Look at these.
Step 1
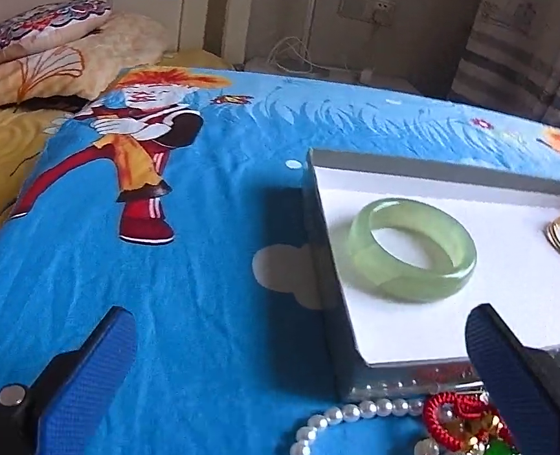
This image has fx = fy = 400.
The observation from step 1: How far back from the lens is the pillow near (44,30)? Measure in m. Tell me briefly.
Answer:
Its depth is about 0.699 metres.
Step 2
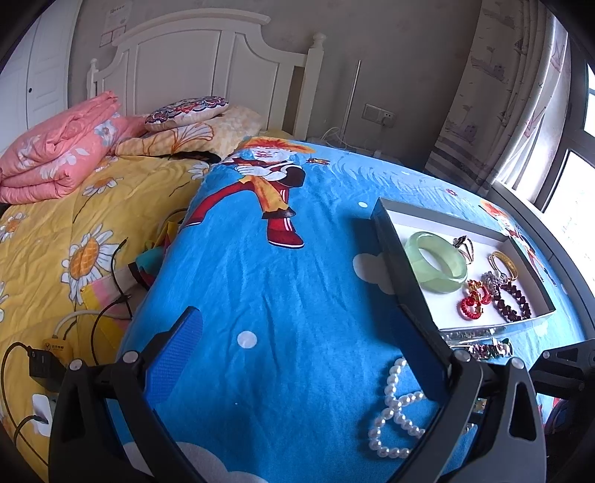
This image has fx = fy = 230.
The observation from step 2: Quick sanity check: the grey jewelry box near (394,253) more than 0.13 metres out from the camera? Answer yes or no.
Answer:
Yes.
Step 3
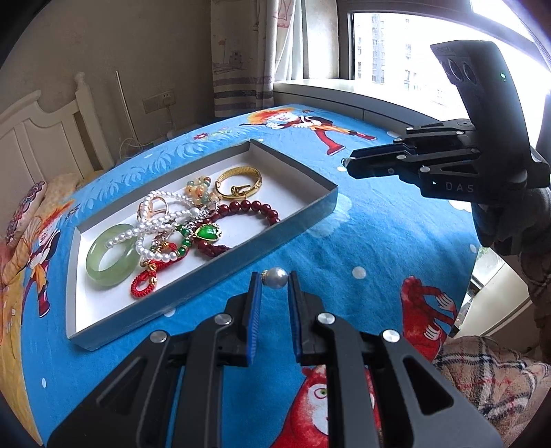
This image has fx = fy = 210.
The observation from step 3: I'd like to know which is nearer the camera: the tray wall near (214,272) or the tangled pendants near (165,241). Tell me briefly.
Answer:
The tray wall is in front.
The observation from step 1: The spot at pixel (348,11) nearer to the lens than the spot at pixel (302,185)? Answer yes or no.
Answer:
No.
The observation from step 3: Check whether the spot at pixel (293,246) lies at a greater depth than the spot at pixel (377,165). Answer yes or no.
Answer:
Yes.
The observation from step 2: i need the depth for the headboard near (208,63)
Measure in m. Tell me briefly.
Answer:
Maybe 0.821 metres.
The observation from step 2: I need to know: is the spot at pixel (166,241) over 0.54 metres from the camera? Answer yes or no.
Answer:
No.
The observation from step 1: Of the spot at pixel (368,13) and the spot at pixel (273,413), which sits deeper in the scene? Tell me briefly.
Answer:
I think the spot at pixel (368,13).
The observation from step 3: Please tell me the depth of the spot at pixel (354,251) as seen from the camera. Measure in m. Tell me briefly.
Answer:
Roughly 0.181 metres from the viewpoint.
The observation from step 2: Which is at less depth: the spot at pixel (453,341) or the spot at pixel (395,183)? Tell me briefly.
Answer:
I'd say the spot at pixel (453,341).
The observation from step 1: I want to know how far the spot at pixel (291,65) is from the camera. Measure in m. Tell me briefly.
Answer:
Estimated at 1.054 metres.
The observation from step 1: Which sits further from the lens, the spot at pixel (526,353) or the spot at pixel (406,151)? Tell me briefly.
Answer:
The spot at pixel (406,151) is more distant.
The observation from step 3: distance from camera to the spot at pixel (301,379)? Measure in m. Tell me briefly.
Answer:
Close to 0.111 metres.
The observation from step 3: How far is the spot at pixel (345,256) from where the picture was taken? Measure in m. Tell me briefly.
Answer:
Around 0.178 metres.
